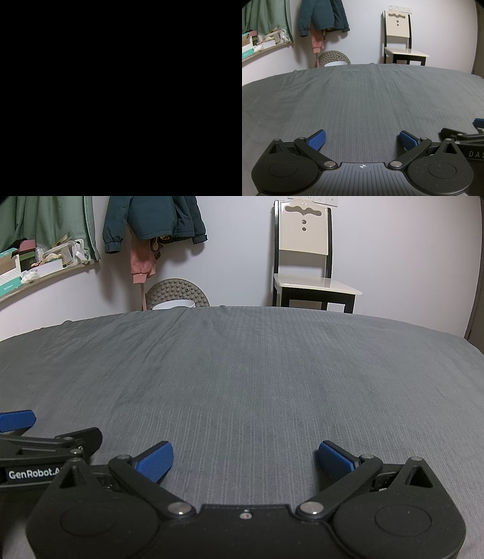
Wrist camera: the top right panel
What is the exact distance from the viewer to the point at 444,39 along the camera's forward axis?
1.184m

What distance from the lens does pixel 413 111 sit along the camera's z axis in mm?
185

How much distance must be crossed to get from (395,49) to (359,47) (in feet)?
1.525

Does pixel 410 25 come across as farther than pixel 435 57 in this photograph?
No

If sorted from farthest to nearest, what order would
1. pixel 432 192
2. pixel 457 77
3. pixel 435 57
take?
pixel 435 57
pixel 457 77
pixel 432 192

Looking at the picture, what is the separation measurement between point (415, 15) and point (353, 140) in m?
1.683

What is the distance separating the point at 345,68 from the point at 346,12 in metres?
1.227

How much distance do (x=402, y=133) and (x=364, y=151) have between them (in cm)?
5.1

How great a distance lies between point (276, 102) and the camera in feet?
0.710

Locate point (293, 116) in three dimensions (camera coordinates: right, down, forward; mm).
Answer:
(-126, 19, 180)

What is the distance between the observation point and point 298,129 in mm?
156

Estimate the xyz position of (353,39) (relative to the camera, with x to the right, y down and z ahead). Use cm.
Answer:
(-11.4, -83.6, 125.0)

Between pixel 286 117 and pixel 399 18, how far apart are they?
1.522 metres

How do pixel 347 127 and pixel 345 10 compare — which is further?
pixel 345 10

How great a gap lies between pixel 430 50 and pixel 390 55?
32.99 inches

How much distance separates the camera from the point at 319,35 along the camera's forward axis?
3.091 feet

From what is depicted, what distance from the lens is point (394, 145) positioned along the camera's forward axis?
13.6cm

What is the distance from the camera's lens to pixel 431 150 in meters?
0.084

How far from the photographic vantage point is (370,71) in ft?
1.090

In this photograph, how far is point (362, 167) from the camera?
0.062m

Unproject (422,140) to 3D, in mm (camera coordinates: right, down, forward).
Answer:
(57, 33, 96)

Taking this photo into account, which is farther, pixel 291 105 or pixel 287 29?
pixel 287 29

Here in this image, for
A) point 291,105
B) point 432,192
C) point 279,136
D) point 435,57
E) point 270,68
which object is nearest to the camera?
point 432,192
